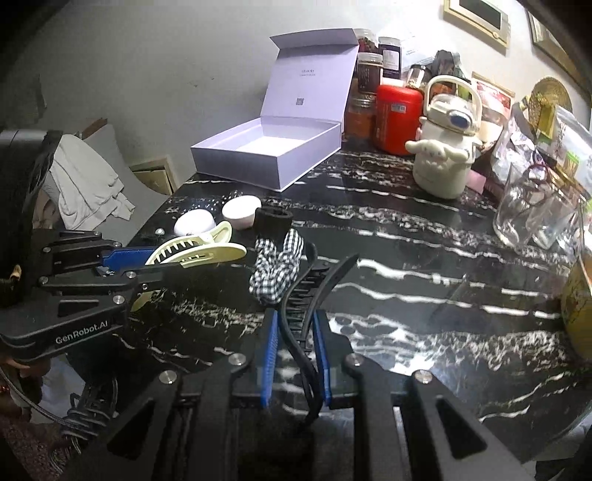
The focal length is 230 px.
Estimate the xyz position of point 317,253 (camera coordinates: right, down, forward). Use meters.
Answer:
(0.025, -0.002, 0.239)

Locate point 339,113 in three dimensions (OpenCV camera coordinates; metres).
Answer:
(0.097, -0.302, 0.408)

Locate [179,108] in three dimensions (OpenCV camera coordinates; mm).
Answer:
(-440, -565, 660)

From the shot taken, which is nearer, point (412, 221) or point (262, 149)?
point (412, 221)

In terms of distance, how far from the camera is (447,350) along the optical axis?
0.153 m

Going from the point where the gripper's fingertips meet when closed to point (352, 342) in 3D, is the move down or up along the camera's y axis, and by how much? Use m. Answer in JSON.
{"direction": "down", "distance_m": 0.034}

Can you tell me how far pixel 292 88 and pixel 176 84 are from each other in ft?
1.685

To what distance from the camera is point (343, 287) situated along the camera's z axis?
0.691 ft

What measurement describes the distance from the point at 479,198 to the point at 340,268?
37.6 centimetres

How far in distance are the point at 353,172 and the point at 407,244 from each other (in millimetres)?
186

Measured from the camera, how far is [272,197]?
1.078 ft

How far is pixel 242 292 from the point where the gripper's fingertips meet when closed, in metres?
0.099

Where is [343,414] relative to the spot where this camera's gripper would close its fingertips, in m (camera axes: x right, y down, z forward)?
(0.035, 0.077, 0.003)

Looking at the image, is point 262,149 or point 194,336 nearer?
point 194,336

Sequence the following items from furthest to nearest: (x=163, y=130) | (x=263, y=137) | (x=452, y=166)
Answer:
1. (x=163, y=130)
2. (x=263, y=137)
3. (x=452, y=166)

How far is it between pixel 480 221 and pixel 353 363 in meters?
0.349

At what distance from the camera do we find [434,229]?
25.9cm

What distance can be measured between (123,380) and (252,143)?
1.776ft

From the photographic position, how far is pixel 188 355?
0.170 m

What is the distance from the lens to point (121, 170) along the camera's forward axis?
2.403 ft

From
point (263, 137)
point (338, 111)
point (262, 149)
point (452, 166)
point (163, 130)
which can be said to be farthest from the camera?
point (163, 130)

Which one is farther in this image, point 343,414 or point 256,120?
point 256,120

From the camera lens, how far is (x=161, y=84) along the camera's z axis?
22.97 inches

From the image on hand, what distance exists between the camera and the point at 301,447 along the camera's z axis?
11.7 centimetres

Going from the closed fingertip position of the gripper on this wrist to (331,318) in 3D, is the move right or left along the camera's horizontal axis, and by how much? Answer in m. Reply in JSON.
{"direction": "right", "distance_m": 0.031}

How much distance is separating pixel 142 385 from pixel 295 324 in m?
0.158

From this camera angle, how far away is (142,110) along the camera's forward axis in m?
0.670
